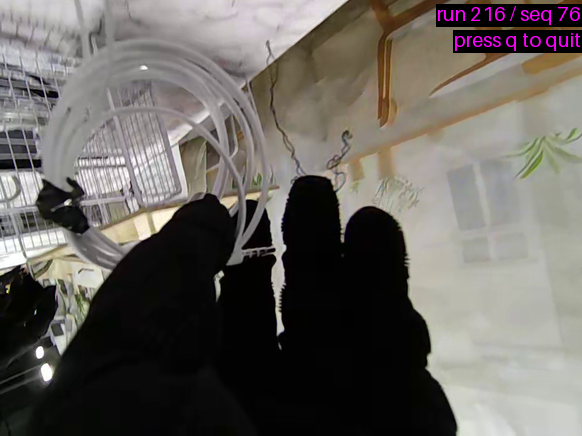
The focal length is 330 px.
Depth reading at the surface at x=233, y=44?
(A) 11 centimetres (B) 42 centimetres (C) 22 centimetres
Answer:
(B)
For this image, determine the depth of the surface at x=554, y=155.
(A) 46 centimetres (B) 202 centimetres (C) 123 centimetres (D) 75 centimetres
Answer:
(A)
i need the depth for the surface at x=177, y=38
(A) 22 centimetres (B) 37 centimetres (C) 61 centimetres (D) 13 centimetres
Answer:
(B)
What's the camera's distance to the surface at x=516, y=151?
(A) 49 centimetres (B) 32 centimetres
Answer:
(A)
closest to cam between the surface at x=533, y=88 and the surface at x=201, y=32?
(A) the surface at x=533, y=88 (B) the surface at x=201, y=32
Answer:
(B)
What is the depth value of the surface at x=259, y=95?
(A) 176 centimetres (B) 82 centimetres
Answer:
(B)
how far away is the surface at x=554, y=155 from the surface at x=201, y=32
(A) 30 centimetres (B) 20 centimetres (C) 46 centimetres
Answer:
(C)
